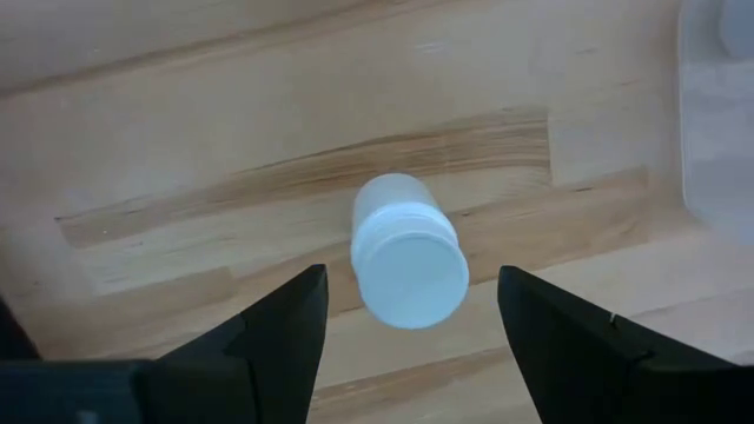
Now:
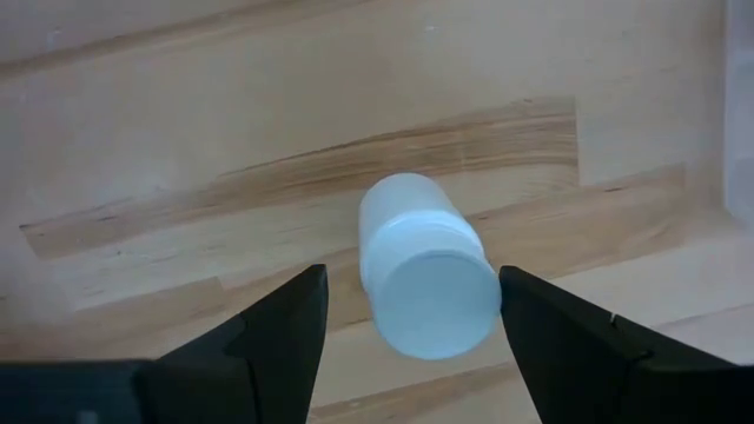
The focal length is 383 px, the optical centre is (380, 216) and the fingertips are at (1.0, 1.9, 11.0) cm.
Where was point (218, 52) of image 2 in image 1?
[236, 66]
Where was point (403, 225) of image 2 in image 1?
[387, 216]
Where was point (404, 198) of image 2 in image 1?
[391, 194]
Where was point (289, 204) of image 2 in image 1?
[292, 200]
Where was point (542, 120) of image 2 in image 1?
[519, 127]
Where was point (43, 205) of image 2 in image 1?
[74, 200]
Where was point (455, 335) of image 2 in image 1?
[432, 307]
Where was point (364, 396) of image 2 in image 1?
[360, 379]
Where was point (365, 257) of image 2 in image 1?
[355, 245]
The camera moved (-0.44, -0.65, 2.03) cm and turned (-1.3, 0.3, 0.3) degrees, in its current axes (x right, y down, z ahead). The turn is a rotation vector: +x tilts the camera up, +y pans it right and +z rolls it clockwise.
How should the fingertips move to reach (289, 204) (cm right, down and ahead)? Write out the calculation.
Match in image 1: (292, 200)
Lens distortion: small
With the camera's turn undone = (292, 200) rotated by (1.3, -0.3, -0.3) degrees = (290, 192)
Parallax in y = 192 - 204 = -12 px
Pixels from centre = 192 - 216 = -24 px
Depth = (focal length × move down - pixels from centre × move ahead) / parallax = (383 × (-0.65) - (-24) × 2.03) / (-12) = (-248.95 - (-48.72)) / (-12) = -200.23 / (-12) = 16.7 cm
Right of the camera = (x - centre x) × depth / focal length = (289 - 380) × 16.7 / 383 = -4.0 cm
Down from the camera = (y - centre y) × depth / focal length = (204 - 216) × 16.7 / 383 = -0.5 cm
Offset = (right, down, depth) - fingertips = (-4.0, -0.5, 16.7) - (1.0, 1.9, 11.0) = (-5.0, -2.4, 5.7) cm
Between the fingers? no
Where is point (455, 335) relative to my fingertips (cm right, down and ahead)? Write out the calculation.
Match in image 1: (432, 307)
Lens distortion: small
With the camera's turn undone = (432, 307) rotated by (1.3, -0.3, -0.3) degrees = (430, 298)
Parallax in y = 298 - 335 = -37 px
Pixels from centre = 298 - 216 = 82 px
Depth = (focal length × move down - pixels from centre × move ahead) / parallax = (383 × (-0.65) - 82 × 2.03) / (-37) = (-248.95 - 166.46) / (-37) = -415.41 / (-37) = 11.2 cm
Right of the camera = (x - centre x) × depth / focal length = (455 - 380) × 11.2 / 383 = 2.2 cm
Down from the camera = (y - centre y) × depth / focal length = (335 - 216) × 11.2 / 383 = 3.5 cm
Offset = (right, down, depth) - fingertips = (2.2, 3.5, 11.2) - (1.0, 1.9, 11.0) = (1.2, 1.6, 0.2) cm
Between the fingers? maybe
